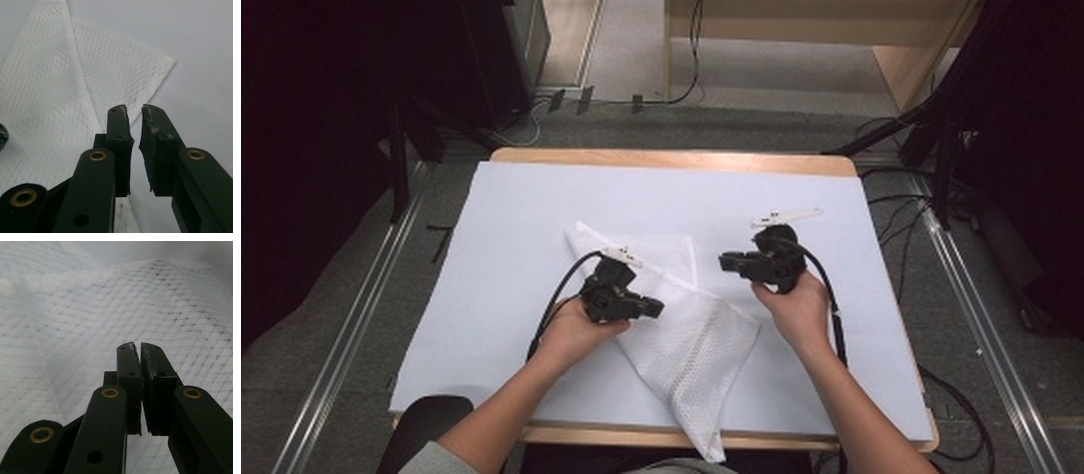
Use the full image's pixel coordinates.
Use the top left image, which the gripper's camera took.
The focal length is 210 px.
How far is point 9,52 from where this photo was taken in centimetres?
29.5

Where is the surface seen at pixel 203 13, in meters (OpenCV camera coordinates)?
(0.096, -0.115, 0.230)

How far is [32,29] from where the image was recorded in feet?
1.011

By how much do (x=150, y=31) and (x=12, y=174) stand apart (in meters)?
0.207

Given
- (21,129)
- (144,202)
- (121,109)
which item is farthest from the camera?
(21,129)

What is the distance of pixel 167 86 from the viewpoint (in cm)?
19.9

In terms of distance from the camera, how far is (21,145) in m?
0.213

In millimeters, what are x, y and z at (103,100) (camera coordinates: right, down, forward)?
(-13, -16, 211)

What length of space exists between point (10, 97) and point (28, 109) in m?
0.036

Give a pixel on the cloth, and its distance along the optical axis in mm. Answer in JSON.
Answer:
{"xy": [43, 97], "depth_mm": 236}

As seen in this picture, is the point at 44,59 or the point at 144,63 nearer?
the point at 144,63

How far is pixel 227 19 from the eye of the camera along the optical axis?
215 mm

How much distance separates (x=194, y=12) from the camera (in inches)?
9.22

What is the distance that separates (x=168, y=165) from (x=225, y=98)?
0.129 meters

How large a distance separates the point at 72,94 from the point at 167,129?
0.163 meters

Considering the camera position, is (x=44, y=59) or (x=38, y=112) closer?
(x=38, y=112)

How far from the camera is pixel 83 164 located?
2.60 inches

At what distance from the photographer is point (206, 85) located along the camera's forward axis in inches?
7.39
